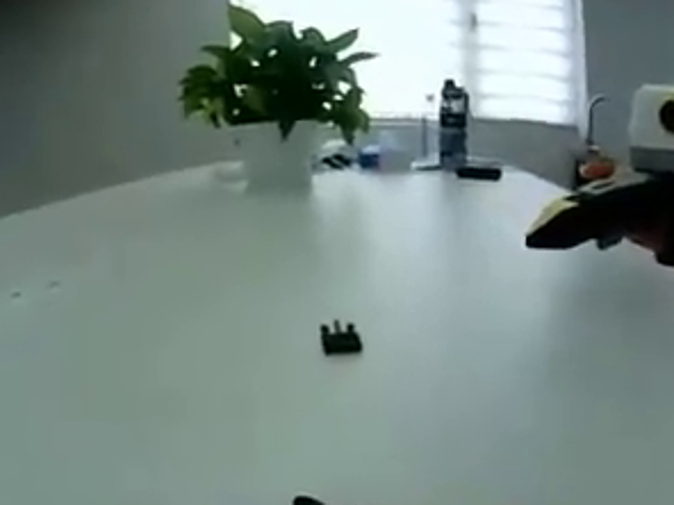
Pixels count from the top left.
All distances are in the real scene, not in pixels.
As the crow flies, the point at x=137, y=48 to the point at x=470, y=367 is 248.1 centimetres.
Between the point at x=666, y=499 and the point at x=604, y=351, the one more in the foreground is the point at x=666, y=499.
distance from the point at x=586, y=105 to the point at x=666, y=499 is roughly 238.8 centimetres
The z-distance from the camera to the point at x=586, y=105 is 206.9 centimetres.
A straight line from the point at x=604, y=351 to the point at x=313, y=32 would be 86.5 centimetres long.
From where the picture was taken, the point at x=114, y=333 is about 25.9 centimetres away.
The distance between the lens and the point at x=137, y=48 is 216.3 centimetres.
Between the point at x=470, y=367 and the point at x=313, y=32, the nearer to the camera turns out to be the point at x=470, y=367.
